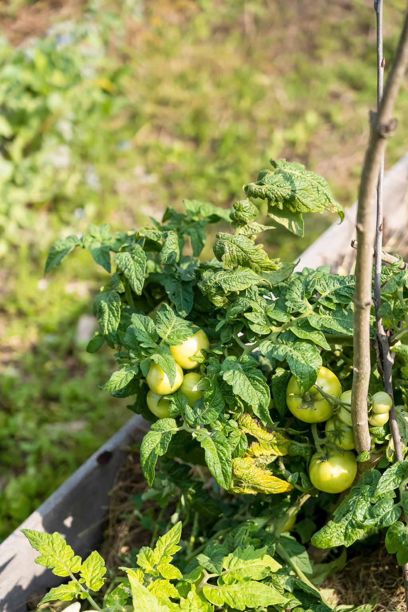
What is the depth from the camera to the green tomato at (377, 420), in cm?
169.3
